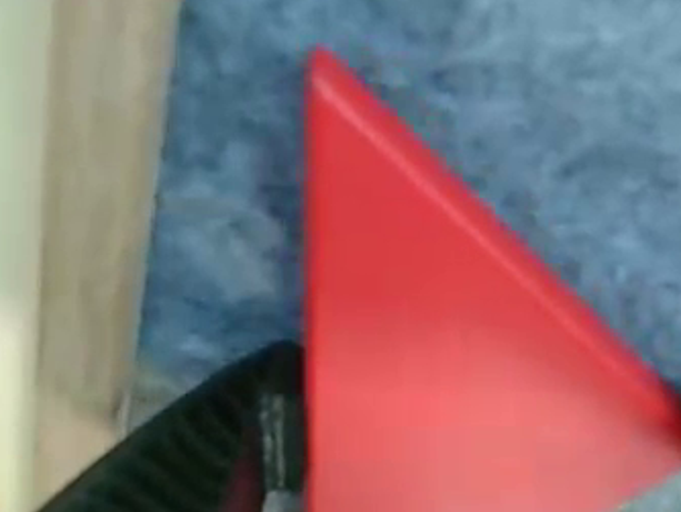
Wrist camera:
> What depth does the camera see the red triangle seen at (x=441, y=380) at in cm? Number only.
10.4
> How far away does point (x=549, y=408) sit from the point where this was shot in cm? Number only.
10.6
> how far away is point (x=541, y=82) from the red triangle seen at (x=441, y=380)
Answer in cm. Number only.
3.5
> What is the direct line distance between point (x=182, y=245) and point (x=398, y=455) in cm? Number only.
3.6
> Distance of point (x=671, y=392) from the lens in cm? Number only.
10.9
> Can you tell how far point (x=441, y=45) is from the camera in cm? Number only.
9.0
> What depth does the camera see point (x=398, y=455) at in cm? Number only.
11.1
